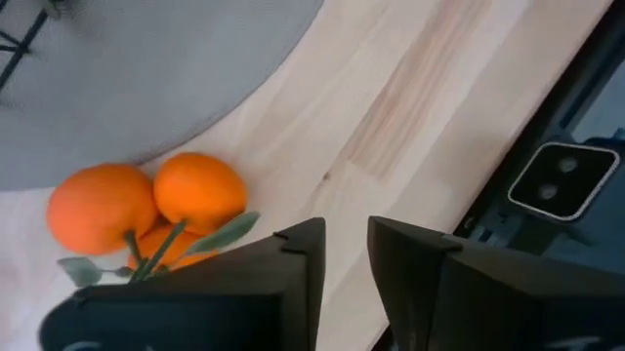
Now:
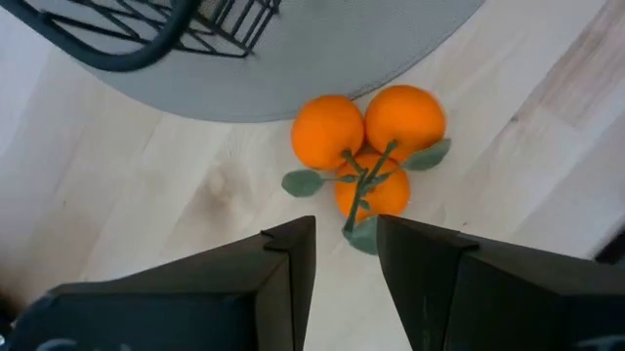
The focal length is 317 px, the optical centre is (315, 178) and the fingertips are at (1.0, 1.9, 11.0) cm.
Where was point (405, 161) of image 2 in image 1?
[195, 243]
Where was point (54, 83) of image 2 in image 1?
out of view
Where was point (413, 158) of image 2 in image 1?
[203, 240]
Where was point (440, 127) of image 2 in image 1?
[238, 199]
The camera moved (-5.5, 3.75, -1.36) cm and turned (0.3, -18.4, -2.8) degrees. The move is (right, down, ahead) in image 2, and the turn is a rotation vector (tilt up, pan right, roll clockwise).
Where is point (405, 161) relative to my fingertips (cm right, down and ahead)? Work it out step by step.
In image 1: (195, 243)
Lens distortion: small
With the camera's turn undone = (195, 243) rotated by (-0.3, 18.4, 2.8) degrees = (299, 237)
Disparity in x = 299 - 405 = -106 px
Pixels from centre = 299 - 315 = -16 px
Depth = (focal length · move right - pixels from centre · move ahead) / disparity = (317 · (-5.5) - (-16) · (-1.36)) / (-106) = (-1743.5 - 21.76) / (-106) = -1765.26 / (-106) = 16.7 cm
Right of the camera = (x - centre x) · depth / focal length = (405 - 315) · 16.7 / 317 = 4.7 cm
Down from the camera = (y - centre y) · depth / focal length = (161 - 178) · 16.7 / 317 = -0.9 cm
From the fingertips = (right, down, depth) - fingertips = (4.7, -0.9, 16.7) - (1.0, 1.9, 11.0) = (3.7, -2.8, 5.7) cm
Between the fingers? no
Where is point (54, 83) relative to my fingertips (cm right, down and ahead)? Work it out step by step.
In image 1: out of view, so can't triangulate
Depth ≈ 22.0 cm
Right of the camera ≈ -18.4 cm
Down from the camera ≈ -6.7 cm
From the fingertips = (right, down, depth) - fingertips = (-18.4, -6.7, 22.0) - (1.0, 1.9, 11.0) = (-19.4, -8.6, 11.0) cm
Between the fingers? no
